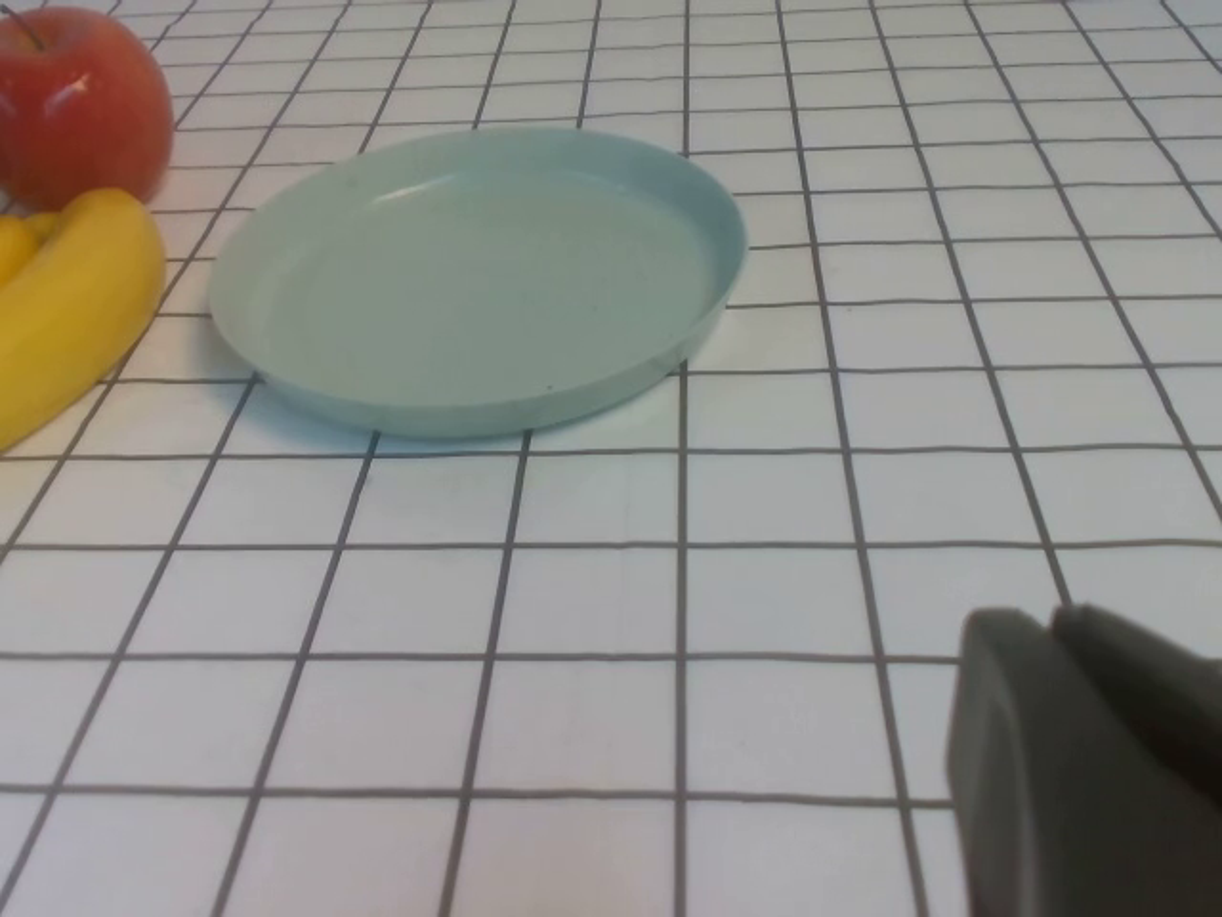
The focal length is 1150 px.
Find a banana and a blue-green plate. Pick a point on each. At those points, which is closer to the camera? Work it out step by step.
Banana: at (67, 308), depth ~ 36.7 cm
Blue-green plate: at (480, 268), depth ~ 42.8 cm
Compare the depths: 36.7 < 42.8
Closer to the camera: banana
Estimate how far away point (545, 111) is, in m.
0.535
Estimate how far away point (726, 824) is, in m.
0.251
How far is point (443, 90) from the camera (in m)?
0.557
